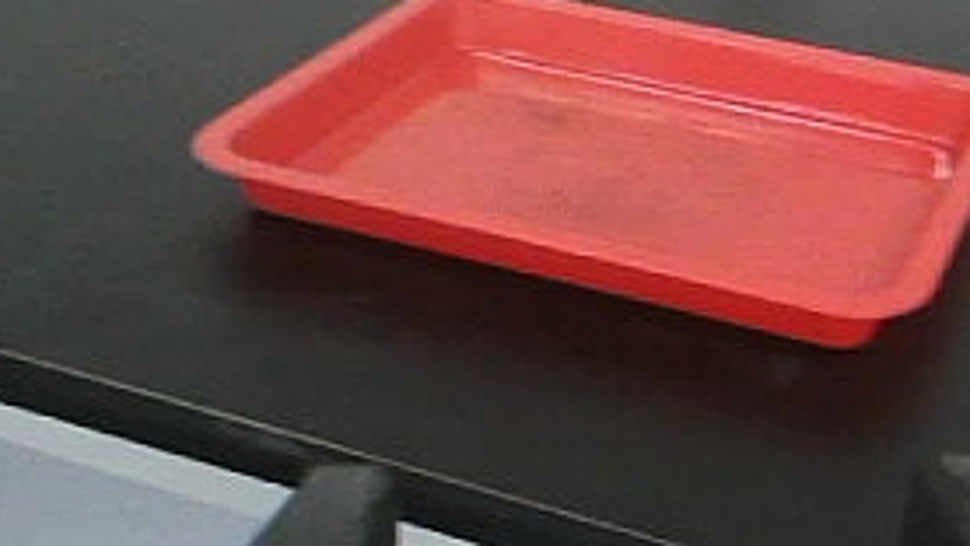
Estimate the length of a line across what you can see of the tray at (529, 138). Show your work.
Actual span ≈ 33.3 cm
Opposite edges: (269, 86), (969, 226)
Apparent span = √((969 - 269)² + (226 - 86)²) = 714 px
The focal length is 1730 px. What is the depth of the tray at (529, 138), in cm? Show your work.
Distance from the camera = focal length · actual span / apparent span = 1730 · 33.3 / 714 = 80.7 cm
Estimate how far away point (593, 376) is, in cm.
67.0
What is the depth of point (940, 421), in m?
0.654
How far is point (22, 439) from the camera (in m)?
0.671
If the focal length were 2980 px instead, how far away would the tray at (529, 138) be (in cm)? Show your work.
Distance from the camera = focal length · actual span / apparent span = 2980 · 33.3 / 714 = 139.0 cm
